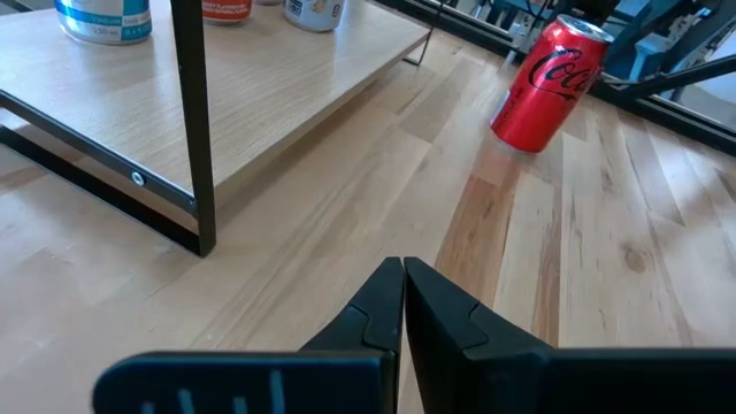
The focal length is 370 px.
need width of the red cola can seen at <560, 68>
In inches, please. Roughly 2.5 inches.
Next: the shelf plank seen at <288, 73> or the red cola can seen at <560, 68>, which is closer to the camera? The shelf plank.
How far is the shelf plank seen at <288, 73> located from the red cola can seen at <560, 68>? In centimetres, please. The distance is about 24.7 centimetres.
